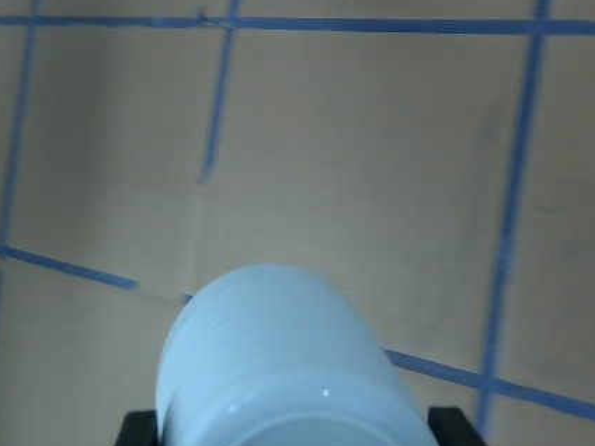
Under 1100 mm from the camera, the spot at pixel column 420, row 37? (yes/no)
yes

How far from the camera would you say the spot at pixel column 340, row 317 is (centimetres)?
16.1 cm

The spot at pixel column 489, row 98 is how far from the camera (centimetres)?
44.8 cm

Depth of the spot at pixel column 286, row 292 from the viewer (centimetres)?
16.8 cm

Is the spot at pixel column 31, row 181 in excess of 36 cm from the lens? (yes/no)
yes

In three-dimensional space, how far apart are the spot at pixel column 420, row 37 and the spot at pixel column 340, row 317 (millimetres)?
352 mm

